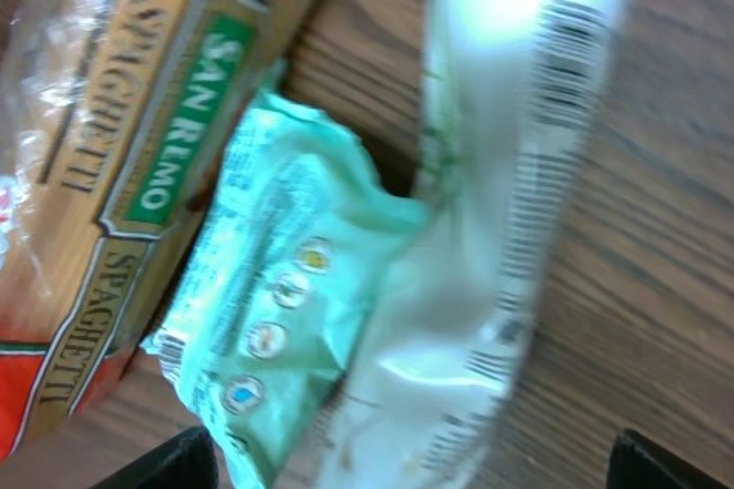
is the packet at (307, 232) more right than the gripper fingers
Write 1 for yes and 0 for no. 0
What's the approach distance from the fingertips to the packet at (307, 232) (centimeters)? Estimated 7cm.
Seen from my wrist camera, is the packet at (307, 232) above or below my line, and how far (centimeters)? Roughly 2cm up.
